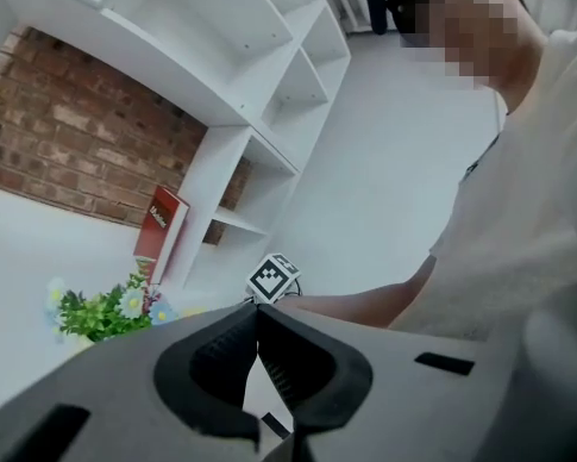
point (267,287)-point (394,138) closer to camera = point (267,287)
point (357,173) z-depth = 87.3 cm
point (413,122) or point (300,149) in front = point (300,149)
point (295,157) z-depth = 60.0 cm
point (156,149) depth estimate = 47.5 cm
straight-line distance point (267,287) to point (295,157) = 46.4 cm
